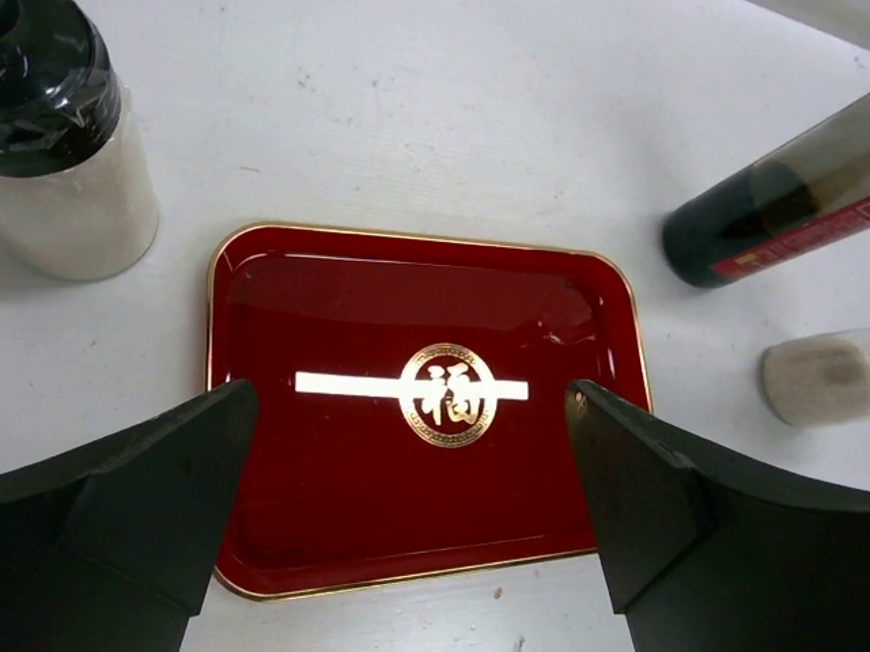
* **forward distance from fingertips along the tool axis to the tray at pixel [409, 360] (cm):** 8.4
